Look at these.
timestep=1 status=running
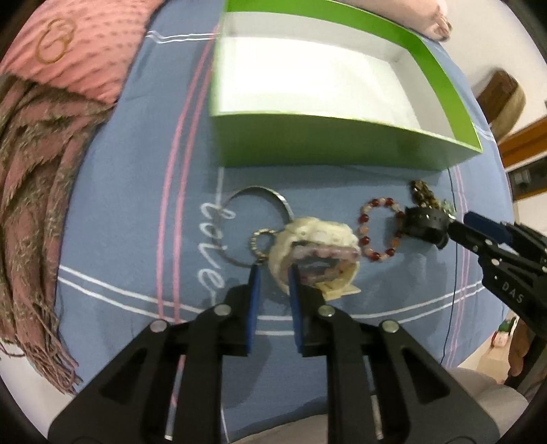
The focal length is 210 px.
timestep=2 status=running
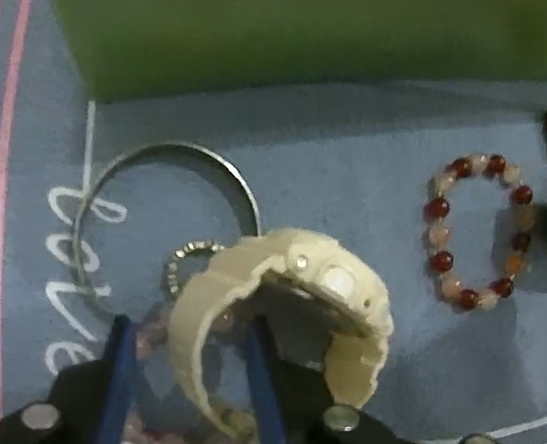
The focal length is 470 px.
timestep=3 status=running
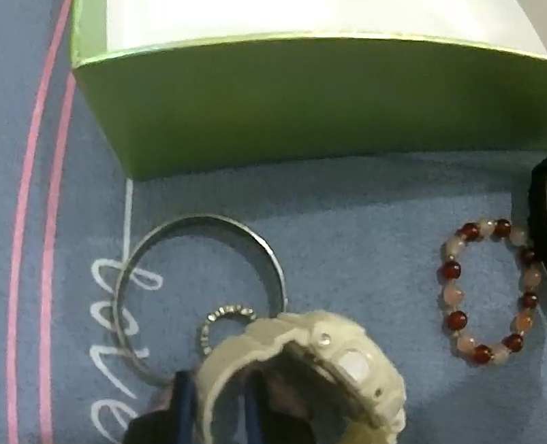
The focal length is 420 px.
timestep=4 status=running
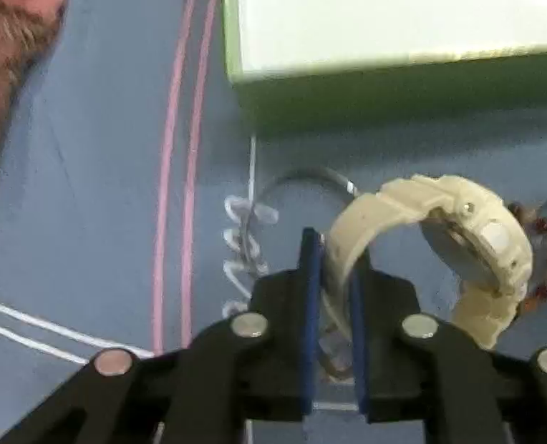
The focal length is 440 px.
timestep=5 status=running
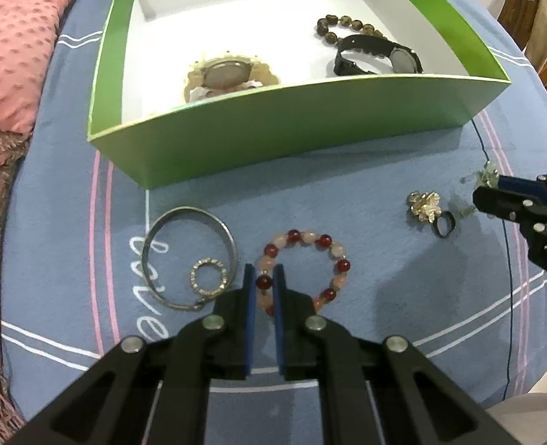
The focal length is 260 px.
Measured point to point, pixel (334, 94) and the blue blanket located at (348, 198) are 7.1cm apart.
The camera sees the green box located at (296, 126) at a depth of 12.5cm.
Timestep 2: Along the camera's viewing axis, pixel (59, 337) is 13.3cm out.
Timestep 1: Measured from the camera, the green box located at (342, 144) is 13.4cm away.
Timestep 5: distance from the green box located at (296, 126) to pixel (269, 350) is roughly 12.4cm
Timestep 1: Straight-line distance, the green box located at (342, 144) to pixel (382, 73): 19.7cm.
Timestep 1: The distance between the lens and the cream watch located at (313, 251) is 11.4cm.
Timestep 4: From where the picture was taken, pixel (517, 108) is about 19.8cm away.
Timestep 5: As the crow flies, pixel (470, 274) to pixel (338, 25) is 24.5cm.
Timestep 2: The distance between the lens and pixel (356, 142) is 16.2cm.
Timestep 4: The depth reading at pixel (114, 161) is 21.5cm.
